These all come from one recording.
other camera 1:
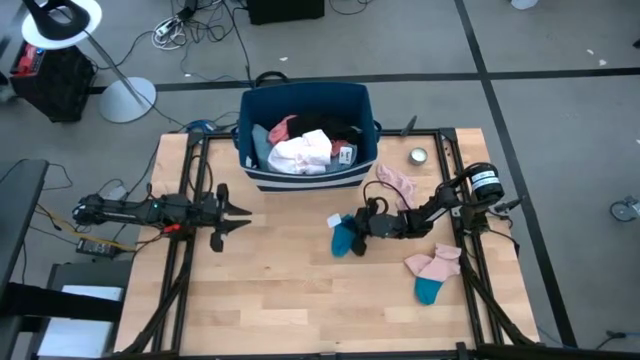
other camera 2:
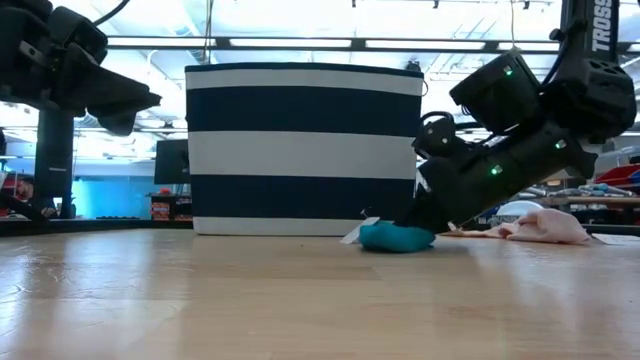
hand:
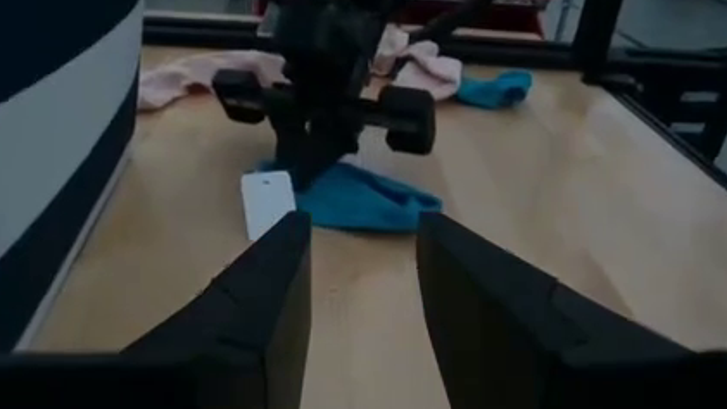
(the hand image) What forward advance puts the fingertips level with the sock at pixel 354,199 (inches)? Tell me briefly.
Roughly 11.0 inches.
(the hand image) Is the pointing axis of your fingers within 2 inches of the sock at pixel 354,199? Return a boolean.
False
